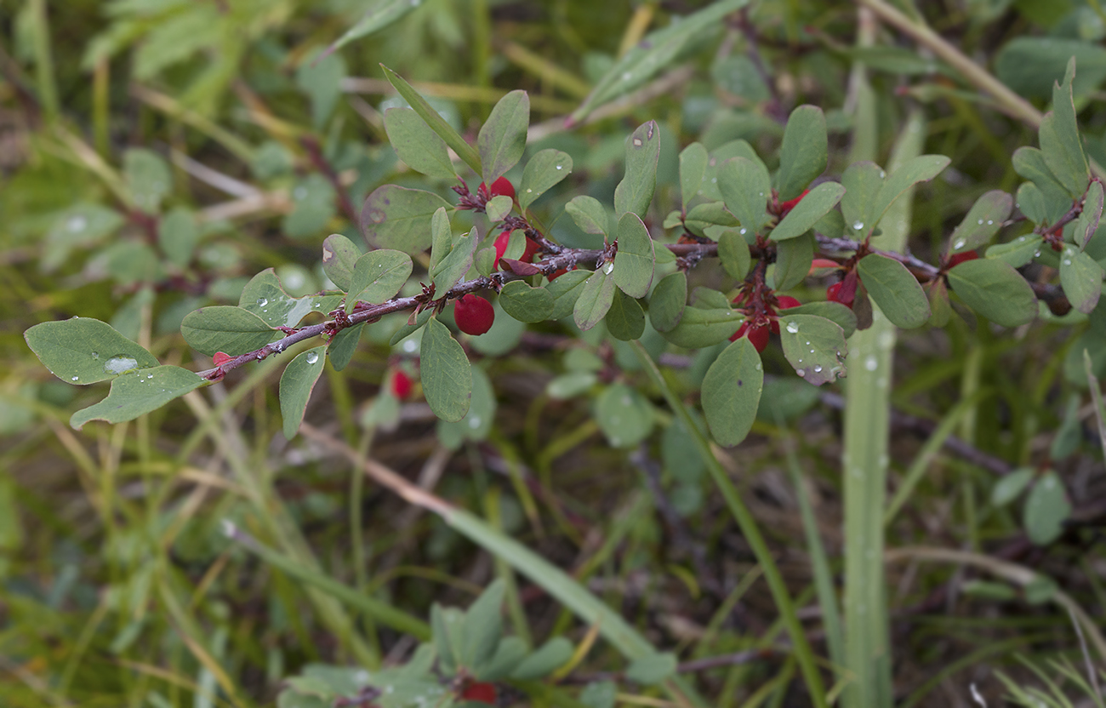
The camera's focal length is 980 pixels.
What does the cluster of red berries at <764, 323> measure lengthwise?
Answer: 0.015m
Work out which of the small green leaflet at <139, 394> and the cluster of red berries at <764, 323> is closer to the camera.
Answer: the small green leaflet
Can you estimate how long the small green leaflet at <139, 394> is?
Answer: 0.022m
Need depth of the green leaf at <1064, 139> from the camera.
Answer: 0.180m
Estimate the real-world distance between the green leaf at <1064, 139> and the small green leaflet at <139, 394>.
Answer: 0.168m
